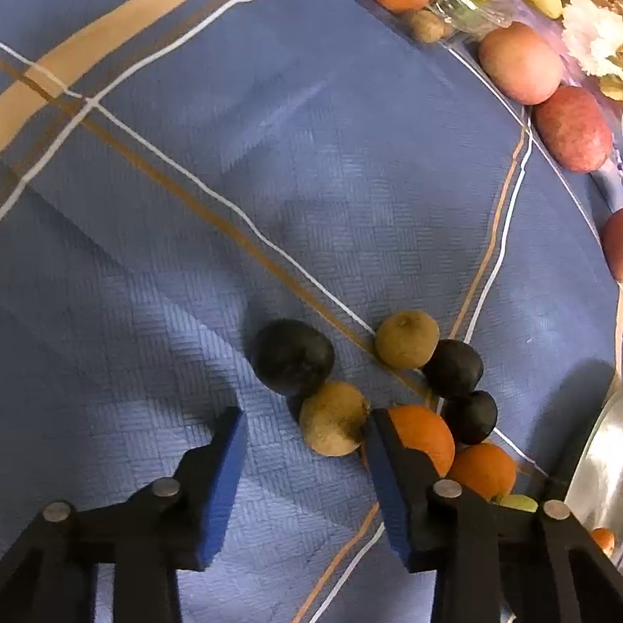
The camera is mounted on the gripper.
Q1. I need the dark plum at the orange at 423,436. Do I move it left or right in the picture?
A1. right

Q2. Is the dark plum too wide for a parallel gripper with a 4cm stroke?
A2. nope

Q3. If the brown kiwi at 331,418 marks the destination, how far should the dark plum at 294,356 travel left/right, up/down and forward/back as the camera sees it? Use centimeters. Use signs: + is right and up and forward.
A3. (+1.2, -2.1, +0.4)

